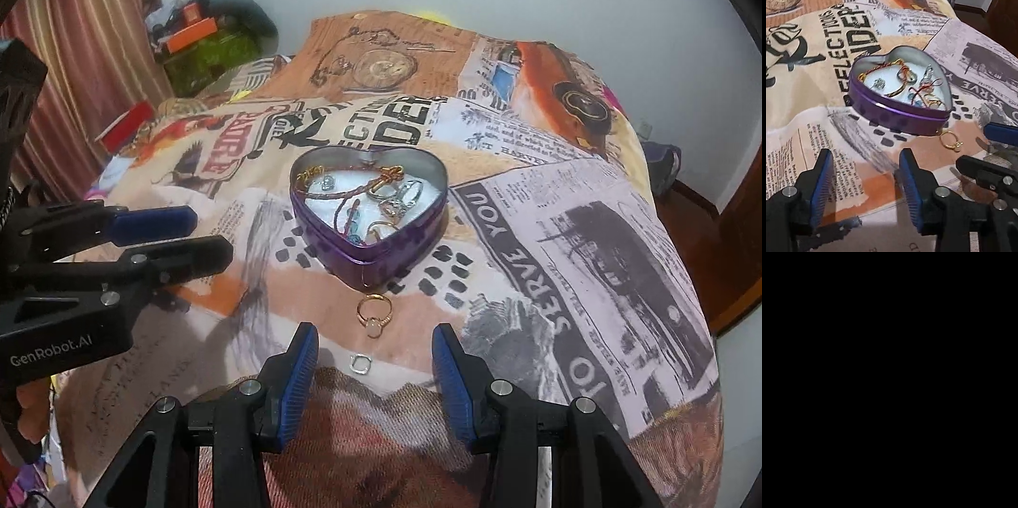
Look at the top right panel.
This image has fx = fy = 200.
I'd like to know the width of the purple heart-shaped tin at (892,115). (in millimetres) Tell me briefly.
The purple heart-shaped tin at (892,115) has a width of 95 millimetres.

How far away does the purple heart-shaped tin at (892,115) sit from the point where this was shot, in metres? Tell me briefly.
The distance between the lens and the purple heart-shaped tin at (892,115) is 0.164 metres.

